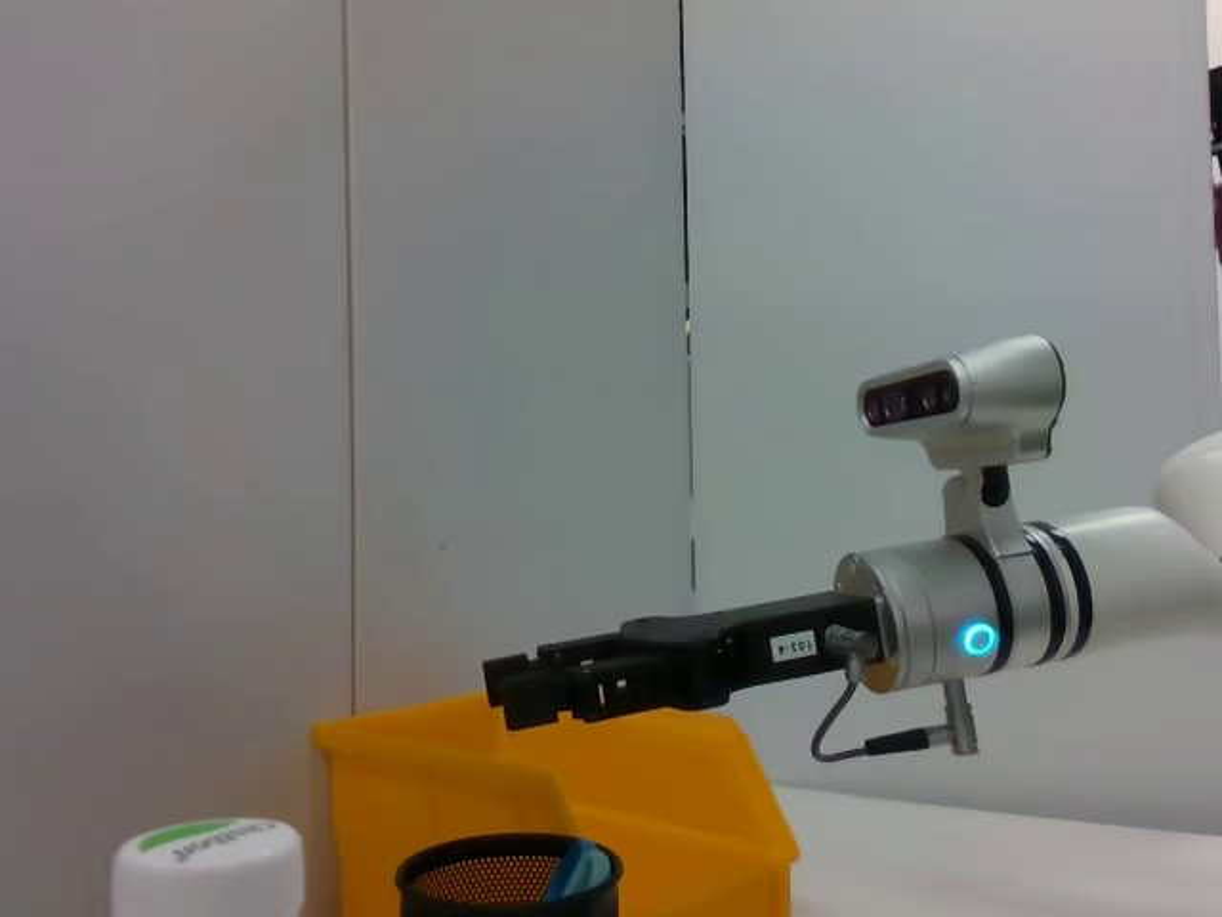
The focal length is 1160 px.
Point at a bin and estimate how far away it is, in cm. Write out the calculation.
Position in the image: (726, 801)
Opposite edges: (333, 806), (778, 806)
Apparent span = 778 - 333 = 445 px
True span ≈ 23.3 cm
Distance from the camera = focal length × true span / apparent span = 1160 × 23.3 / 445 = 60.7 cm
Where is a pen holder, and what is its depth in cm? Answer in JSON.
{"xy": [506, 883], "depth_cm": 46.3}
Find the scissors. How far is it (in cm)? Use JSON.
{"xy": [577, 872], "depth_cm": 44.5}
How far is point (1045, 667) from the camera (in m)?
0.867
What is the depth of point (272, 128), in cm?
61.1
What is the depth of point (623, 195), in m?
0.917
